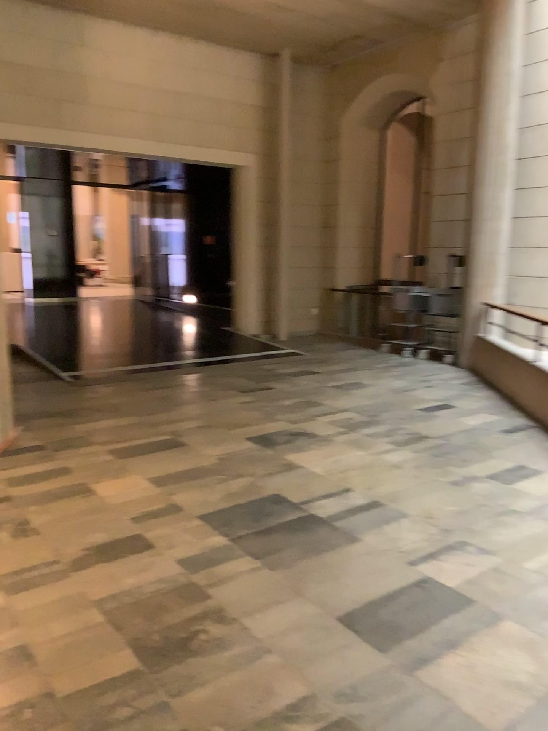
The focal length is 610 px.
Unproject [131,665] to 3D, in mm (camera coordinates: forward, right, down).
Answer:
(2270, -536, 1125)

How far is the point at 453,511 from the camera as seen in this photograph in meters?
3.63

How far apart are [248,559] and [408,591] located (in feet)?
2.59

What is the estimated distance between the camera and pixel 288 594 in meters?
2.74

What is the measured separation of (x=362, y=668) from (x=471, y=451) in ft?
8.99

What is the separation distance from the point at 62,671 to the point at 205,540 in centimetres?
111

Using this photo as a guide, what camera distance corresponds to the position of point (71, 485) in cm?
395

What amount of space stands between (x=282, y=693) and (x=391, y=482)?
2117 mm

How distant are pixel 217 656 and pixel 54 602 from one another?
82cm

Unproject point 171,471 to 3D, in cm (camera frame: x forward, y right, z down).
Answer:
(425, -72, 75)

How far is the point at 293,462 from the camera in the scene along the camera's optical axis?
4445mm

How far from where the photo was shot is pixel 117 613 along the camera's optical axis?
2.58 meters

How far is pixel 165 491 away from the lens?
390 cm

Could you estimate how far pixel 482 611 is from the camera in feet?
8.59

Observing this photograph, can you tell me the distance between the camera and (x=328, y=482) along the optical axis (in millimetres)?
4066

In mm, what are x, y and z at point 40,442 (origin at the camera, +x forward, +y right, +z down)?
(4742, -1831, 617)

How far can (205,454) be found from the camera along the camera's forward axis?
461 centimetres
